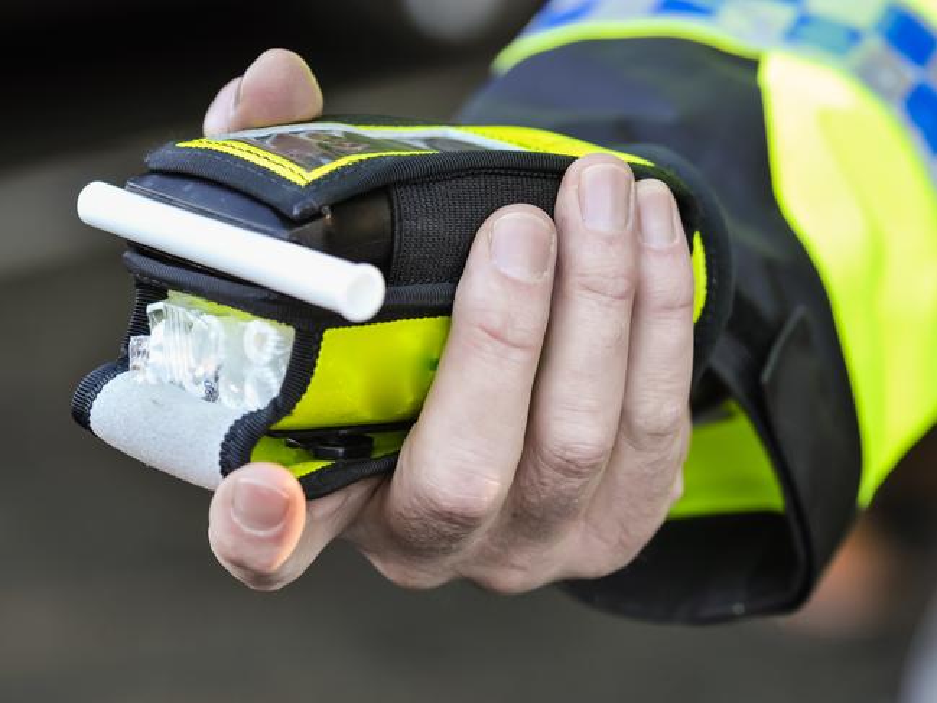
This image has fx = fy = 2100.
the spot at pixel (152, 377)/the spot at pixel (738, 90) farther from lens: the spot at pixel (738, 90)
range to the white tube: 41 cm
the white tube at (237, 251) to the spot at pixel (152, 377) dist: 6 cm
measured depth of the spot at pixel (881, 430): 60 cm
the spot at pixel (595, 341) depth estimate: 47 cm
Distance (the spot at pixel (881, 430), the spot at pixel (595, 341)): 16 cm
